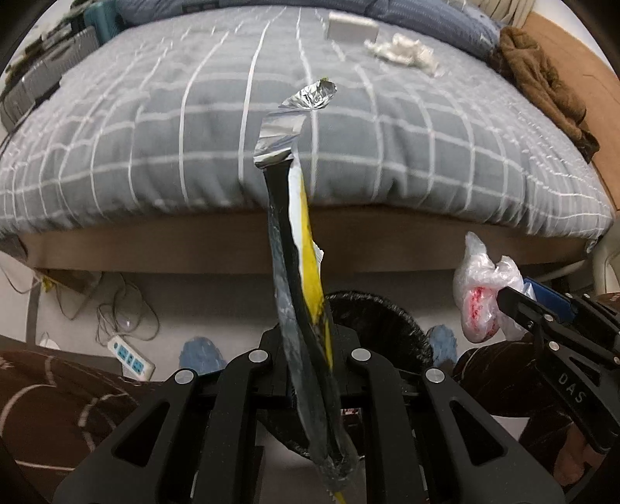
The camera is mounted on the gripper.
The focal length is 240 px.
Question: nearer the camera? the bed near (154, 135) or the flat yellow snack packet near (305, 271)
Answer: The flat yellow snack packet is nearer the lens.

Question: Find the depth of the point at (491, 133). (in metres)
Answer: It's roughly 0.165m from the lens.

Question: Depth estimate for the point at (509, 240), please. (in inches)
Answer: Roughly 11.8in from the viewpoint.

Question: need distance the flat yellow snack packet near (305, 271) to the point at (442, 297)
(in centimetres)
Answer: Roughly 71.1cm.

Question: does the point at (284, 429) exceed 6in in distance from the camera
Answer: yes

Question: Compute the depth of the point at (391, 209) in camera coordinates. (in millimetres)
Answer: The camera is 227mm from the point at (391, 209).

